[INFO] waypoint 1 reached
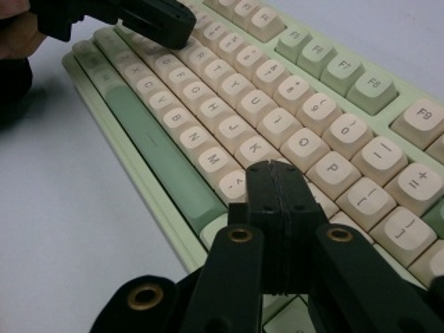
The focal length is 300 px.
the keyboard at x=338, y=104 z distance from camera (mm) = 150
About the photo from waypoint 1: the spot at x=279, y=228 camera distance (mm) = 73
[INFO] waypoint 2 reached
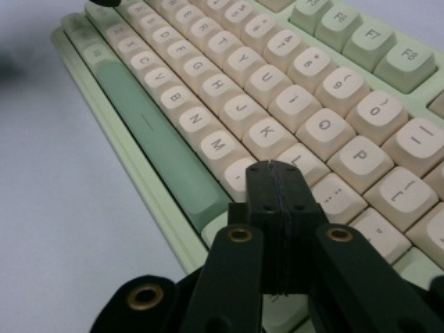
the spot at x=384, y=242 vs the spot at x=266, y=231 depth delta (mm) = 21
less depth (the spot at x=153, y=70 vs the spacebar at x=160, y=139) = spacebar at x=160, y=139
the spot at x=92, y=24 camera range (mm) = 209
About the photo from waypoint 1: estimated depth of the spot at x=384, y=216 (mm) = 118
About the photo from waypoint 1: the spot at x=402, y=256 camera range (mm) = 108
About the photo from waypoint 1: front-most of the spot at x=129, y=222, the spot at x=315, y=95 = spot at x=315, y=95
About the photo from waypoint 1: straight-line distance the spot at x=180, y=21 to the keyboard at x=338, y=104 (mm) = 104
